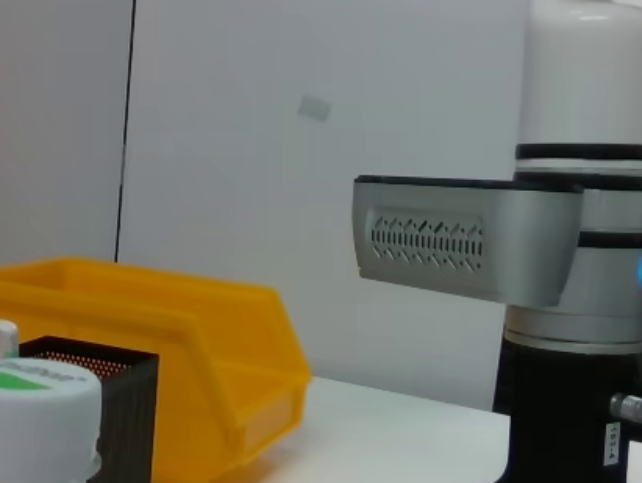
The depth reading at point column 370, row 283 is 0.923m.
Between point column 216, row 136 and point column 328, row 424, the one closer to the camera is point column 328, row 424.
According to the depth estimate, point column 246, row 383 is 0.678m from the camera.
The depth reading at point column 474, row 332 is 0.910m.
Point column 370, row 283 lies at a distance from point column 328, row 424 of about 0.192m.
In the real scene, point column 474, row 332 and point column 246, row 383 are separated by 0.305m, point to point.
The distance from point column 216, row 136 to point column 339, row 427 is 0.326m.
